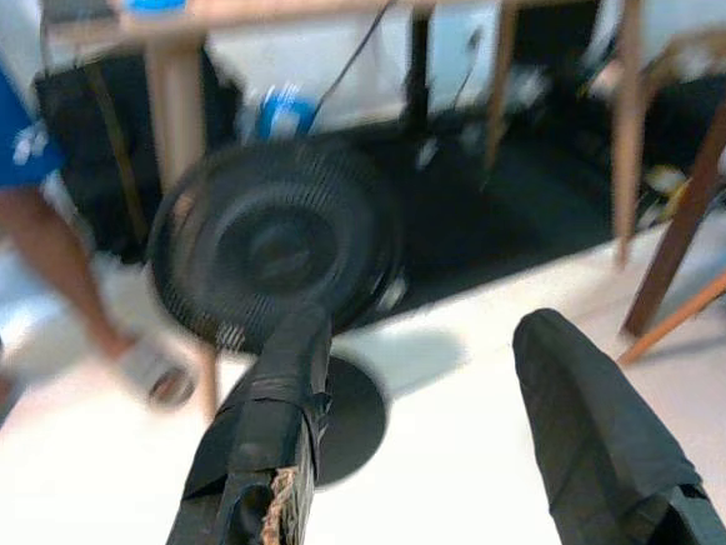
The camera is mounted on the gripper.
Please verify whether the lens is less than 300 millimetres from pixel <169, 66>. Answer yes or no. No.
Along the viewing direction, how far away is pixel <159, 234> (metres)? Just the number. 0.623
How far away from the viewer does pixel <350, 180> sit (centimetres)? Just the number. 65.6
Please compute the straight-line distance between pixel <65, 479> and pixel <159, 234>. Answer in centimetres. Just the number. 59.2
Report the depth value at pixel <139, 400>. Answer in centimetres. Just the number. 103.7
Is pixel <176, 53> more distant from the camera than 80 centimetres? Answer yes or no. No.
